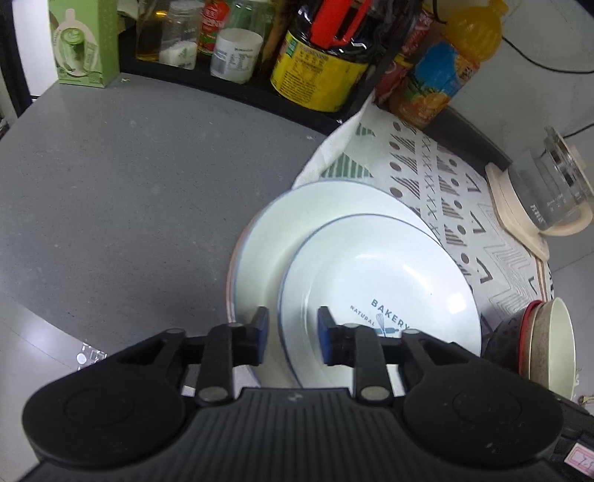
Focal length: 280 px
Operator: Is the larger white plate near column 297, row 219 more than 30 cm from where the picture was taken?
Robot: No.
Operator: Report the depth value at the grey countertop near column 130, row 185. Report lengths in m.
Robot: Approximately 0.21 m.
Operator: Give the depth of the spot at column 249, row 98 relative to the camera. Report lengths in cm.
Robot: Approximately 28 cm.
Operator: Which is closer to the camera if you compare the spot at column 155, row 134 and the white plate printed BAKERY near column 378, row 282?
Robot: The white plate printed BAKERY near column 378, row 282.
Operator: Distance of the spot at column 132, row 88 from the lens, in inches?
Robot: Approximately 10 in.
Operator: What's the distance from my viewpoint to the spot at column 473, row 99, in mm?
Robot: Approximately 376 mm.
